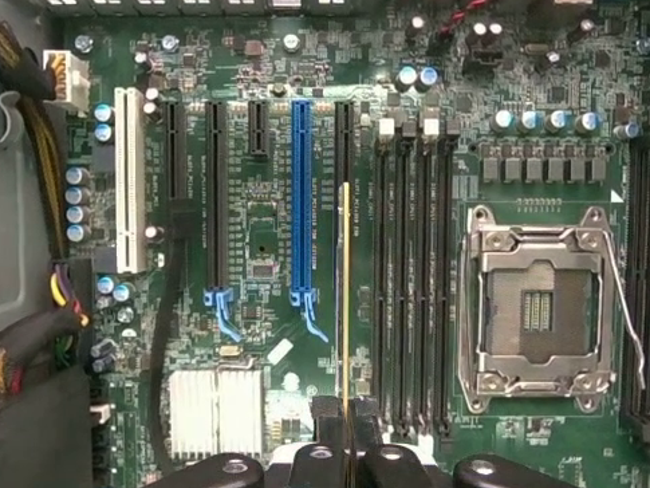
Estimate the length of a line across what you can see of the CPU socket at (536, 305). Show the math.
Actual size ≈ 8.3 cm
Opposite edges: (536, 225), (536, 396)
Size in pixels = 396 − 225 = 171 px
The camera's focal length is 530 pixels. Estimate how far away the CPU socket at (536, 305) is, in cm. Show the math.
Distance from the camera = focal length × actual size / size in pixels = 530 × 8.3 / 171 = 25.7 cm
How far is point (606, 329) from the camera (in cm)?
25.8
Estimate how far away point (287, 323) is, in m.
0.26
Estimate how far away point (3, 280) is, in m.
0.22
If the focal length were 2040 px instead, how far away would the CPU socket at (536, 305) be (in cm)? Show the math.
Distance from the camera = focal length × actual size / size in pixels = 2040 × 8.3 / 171 = 99.0 cm
